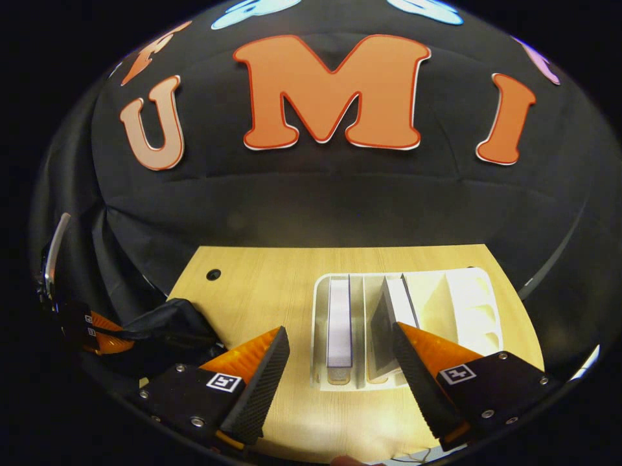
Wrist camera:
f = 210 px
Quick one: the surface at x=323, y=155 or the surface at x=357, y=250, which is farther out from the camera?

surface at x=357, y=250

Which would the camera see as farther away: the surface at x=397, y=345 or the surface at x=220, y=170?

surface at x=220, y=170

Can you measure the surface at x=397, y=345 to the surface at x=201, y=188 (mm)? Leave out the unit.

571

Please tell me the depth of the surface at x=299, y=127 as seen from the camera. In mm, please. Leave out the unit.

354

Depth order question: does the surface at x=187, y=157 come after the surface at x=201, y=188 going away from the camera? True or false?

false

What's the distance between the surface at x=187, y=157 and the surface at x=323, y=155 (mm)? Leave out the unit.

335

